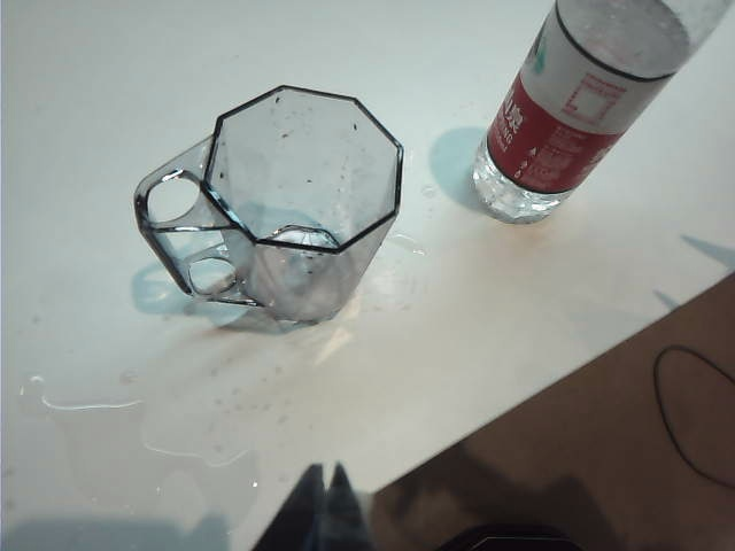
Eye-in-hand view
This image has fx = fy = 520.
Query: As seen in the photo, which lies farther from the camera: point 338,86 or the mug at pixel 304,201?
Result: Point 338,86.
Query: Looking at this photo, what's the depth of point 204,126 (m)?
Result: 0.331 m.
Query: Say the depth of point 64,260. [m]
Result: 0.281 m.
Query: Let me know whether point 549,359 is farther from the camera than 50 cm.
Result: No.
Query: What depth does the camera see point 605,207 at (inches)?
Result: 13.9 in.
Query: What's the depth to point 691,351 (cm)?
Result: 31.6 cm.
